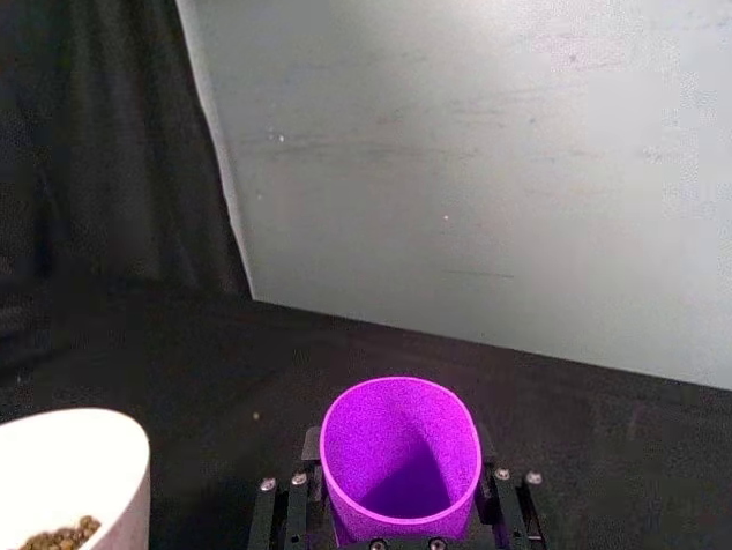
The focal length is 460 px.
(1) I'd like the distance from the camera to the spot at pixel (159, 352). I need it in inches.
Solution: Roughly 18.6 in.
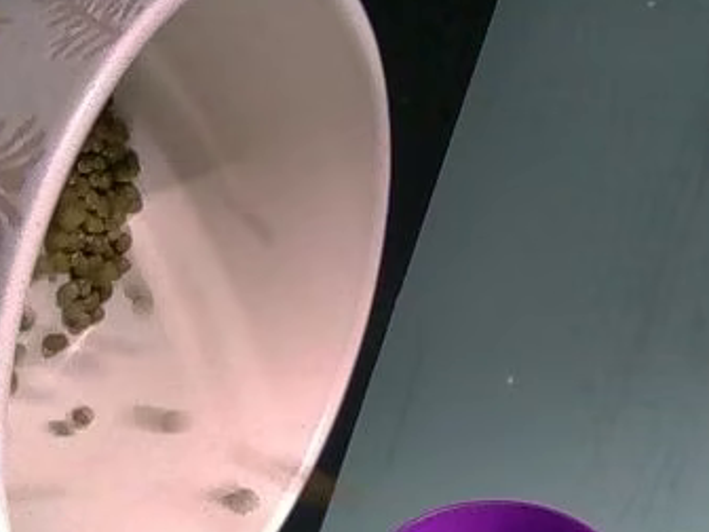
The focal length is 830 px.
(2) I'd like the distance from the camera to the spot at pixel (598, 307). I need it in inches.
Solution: Roughly 30.5 in.
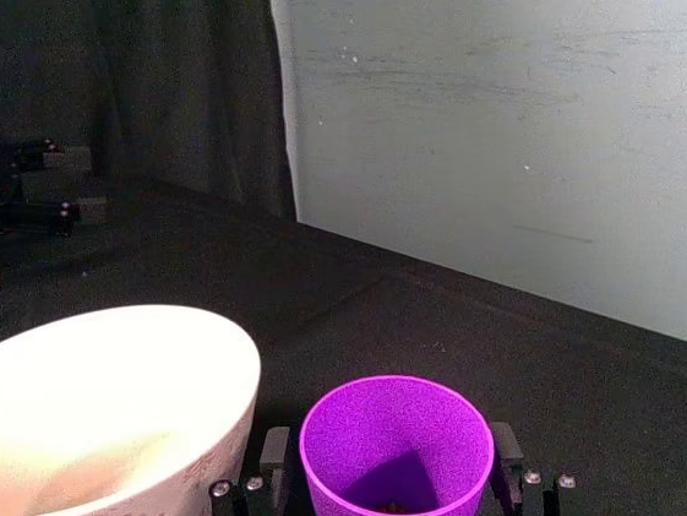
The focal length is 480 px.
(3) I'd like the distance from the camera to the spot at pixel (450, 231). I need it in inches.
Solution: Roughly 32.1 in.
